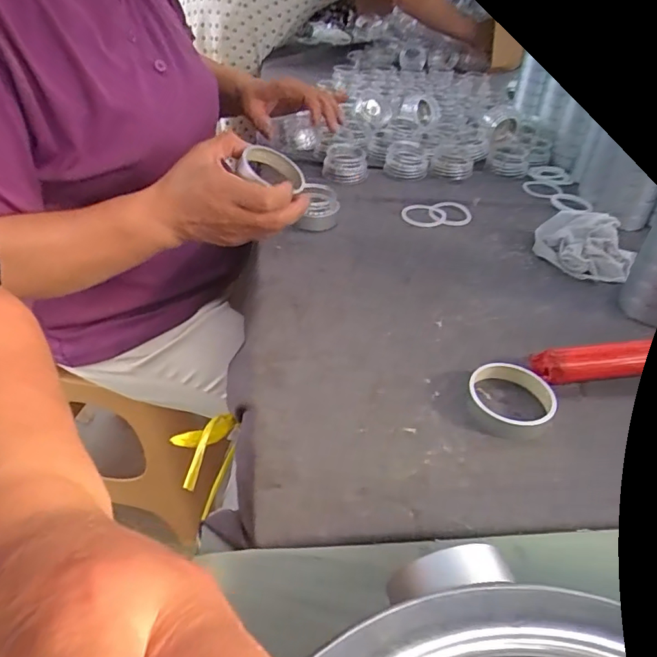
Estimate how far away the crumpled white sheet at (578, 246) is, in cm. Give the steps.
Edges: (533, 242), (636, 255)
Physical span ≈ 11.0 cm
Span in the image = √((636 − 533)² + (255 − 242)²) = 104 px
Focal length ≈ 510 px
Depth = focal length × physical span ÷ span in the image = 510 × 11.0 ÷ 104 = 53.9 cm
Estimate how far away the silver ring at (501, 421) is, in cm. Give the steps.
Edges: (467, 401), (557, 401)
Physical span ≈ 7.0 cm
Span in the image = 557 − 467 = 90 px
Depth = focal length × physical span ÷ span in the image = 510 × 7.0 ÷ 90 = 39.7 cm
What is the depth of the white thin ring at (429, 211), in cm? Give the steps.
Edges: (400, 214), (446, 218)
Physical span ≈ 5.9 cm
Span in the image = √((446 − 400)² + (218 − 214)²) = 46 px
Depth = focal length × physical span ÷ span in the image = 510 × 5.9 ÷ 46 = 65.4 cm
